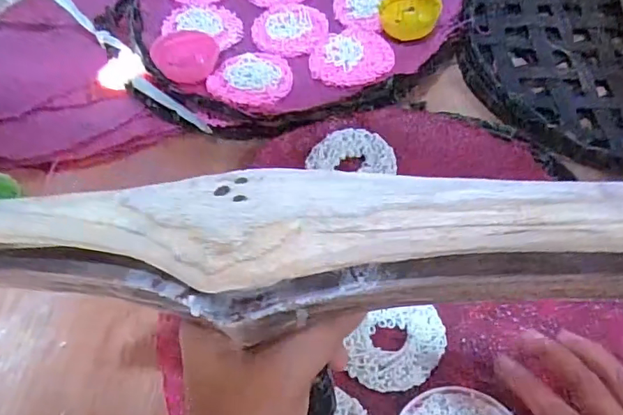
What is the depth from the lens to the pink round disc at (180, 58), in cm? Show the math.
Edges: (149, 52), (220, 52)
True size across the line of sight ~ 6.9 cm
Size in the image = 220 - 149 = 71 px
Focal length ~ 510 px
Distance = focal length * true size / size in the image = 510 * 6.9 / 71 = 49.6 cm
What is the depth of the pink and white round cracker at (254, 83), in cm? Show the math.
Edges: (205, 83), (293, 83)
True size across the line of sight ~ 8.4 cm
Size in the image = 293 - 205 = 88 px
Distance = focal length * true size / size in the image = 510 * 8.4 / 88 = 48.7 cm
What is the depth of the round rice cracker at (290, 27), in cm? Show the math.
Edges: (251, 30), (329, 30)
True size across the line of sight ~ 8.1 cm
Size in the image = 329 - 251 = 78 px
Distance = focal length * true size / size in the image = 510 * 8.1 / 78 = 53.0 cm
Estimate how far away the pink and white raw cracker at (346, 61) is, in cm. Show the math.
Edges: (308, 57), (394, 57)
True size across the line of sight ~ 8.3 cm
Size in the image = 394 - 308 = 86 px
Distance = focal length * true size / size in the image = 510 * 8.3 / 86 = 49.2 cm
